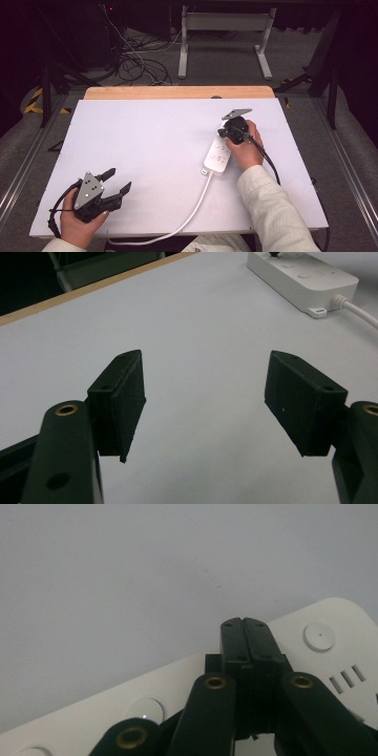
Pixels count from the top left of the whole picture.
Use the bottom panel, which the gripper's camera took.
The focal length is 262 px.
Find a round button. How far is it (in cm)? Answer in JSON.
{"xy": [320, 637], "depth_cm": 12.0}
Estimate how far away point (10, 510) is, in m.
0.183
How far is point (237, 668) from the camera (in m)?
0.075
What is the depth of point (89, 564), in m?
0.168
